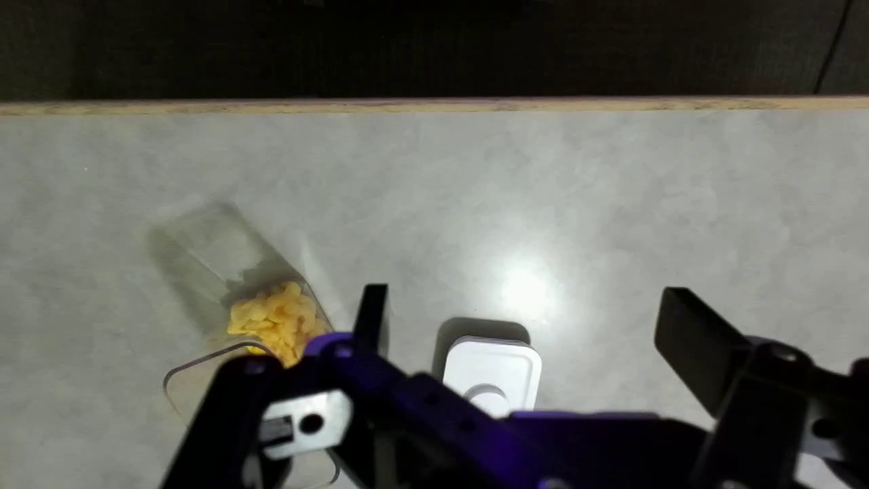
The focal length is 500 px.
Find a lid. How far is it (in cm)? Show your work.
Pixel: (506, 363)
Edge pixels: (444, 372), (538, 383)
Span in the image = √((538 - 444)² + (383 - 372)²) = 95 px
Real span ≈ 10.6 cm
Depth = focal length × real span / span in the image = 500 × 10.6 / 95 = 55.8 cm
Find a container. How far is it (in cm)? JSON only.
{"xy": [204, 356], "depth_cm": 55.0}
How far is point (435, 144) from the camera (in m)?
0.498
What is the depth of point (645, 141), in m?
0.505
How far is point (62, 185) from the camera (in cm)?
50.2
